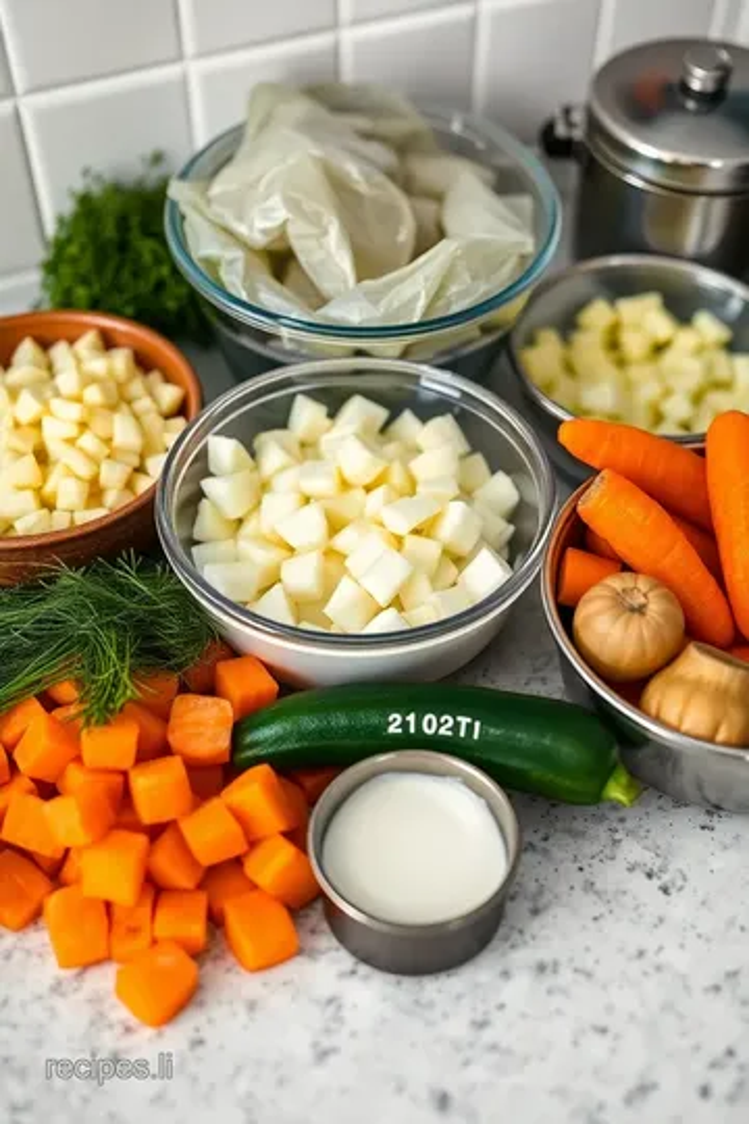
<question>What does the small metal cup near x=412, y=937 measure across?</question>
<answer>About 8.4 centimeters.</answer>
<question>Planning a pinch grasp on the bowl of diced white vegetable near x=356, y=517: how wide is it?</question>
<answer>About 19.3 centimeters.</answer>
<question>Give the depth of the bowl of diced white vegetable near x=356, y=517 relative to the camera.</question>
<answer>About 99.0 centimeters.</answer>
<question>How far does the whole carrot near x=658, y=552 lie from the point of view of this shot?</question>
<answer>About 94.8 centimeters.</answer>
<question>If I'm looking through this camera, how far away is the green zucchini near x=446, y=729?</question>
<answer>About 91.7 centimeters.</answer>
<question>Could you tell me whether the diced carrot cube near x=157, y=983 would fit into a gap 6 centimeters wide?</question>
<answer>Yes.</answer>
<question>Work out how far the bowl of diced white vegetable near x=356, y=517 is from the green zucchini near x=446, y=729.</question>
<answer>About 12.8 centimeters.</answer>
